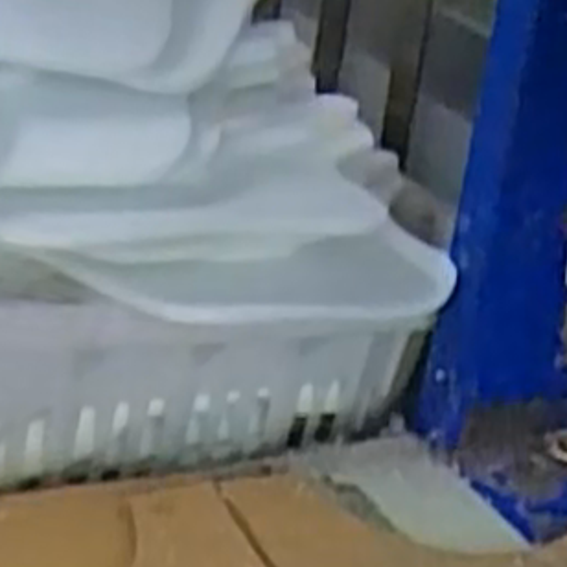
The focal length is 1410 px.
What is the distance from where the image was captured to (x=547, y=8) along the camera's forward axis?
0.66 metres

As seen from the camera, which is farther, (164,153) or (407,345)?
(407,345)

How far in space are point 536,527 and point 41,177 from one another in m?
0.28

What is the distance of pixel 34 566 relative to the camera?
59.6 centimetres

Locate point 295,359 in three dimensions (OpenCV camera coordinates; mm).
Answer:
(6, 40, 742)

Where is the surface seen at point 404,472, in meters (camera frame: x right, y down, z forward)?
(0.061, 0.096, 0.723)

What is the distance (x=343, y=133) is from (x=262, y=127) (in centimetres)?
5.2

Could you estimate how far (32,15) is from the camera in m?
0.64

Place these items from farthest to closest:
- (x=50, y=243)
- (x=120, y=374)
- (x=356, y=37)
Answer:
(x=356, y=37)
(x=120, y=374)
(x=50, y=243)

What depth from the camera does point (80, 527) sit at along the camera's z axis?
62.4 centimetres

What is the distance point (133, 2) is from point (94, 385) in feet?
0.59

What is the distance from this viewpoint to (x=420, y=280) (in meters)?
0.70

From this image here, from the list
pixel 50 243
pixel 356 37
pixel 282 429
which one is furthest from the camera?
pixel 356 37

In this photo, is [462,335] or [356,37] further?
[356,37]

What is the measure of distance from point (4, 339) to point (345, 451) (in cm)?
20.1

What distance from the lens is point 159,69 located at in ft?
2.12

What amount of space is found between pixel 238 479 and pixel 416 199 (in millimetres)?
239

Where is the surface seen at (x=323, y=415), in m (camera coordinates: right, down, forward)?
(0.022, 0.072, 0.774)

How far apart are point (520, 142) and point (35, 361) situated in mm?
258

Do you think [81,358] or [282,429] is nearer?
[81,358]

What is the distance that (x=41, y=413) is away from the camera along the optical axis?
688 millimetres

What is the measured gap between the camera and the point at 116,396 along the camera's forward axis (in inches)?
27.17

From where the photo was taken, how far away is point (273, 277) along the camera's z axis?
2.239 ft
